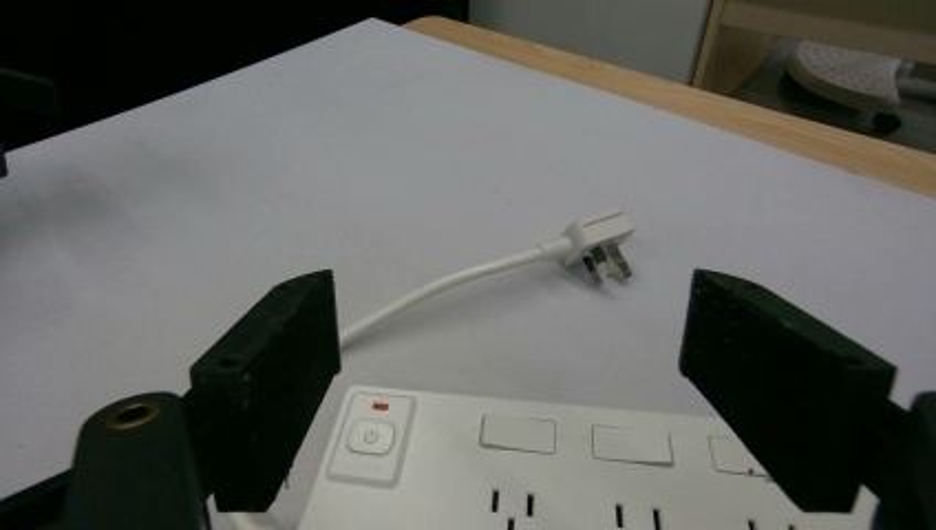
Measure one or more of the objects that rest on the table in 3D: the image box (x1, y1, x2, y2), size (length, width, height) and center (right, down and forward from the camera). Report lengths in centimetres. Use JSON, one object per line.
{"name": "white power plug", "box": [563, 210, 634, 285], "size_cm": [3.5, 2.2, 3.5], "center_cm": [7.3, -0.8, 27.0]}

